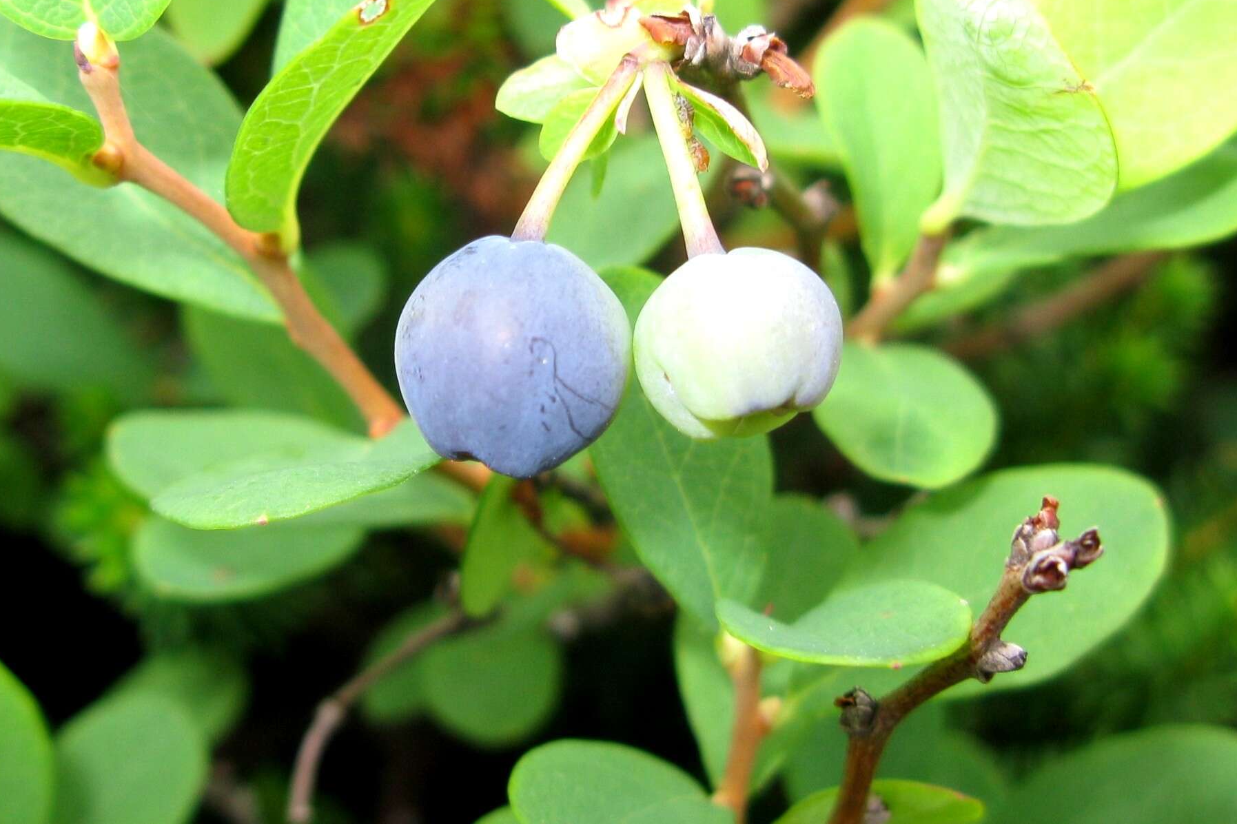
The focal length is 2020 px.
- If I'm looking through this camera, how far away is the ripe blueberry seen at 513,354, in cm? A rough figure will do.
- It's roughly 7 cm from the lens.
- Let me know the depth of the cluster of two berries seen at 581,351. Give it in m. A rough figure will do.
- It's 0.07 m away.
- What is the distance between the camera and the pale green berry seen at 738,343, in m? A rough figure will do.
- Its depth is about 0.07 m.
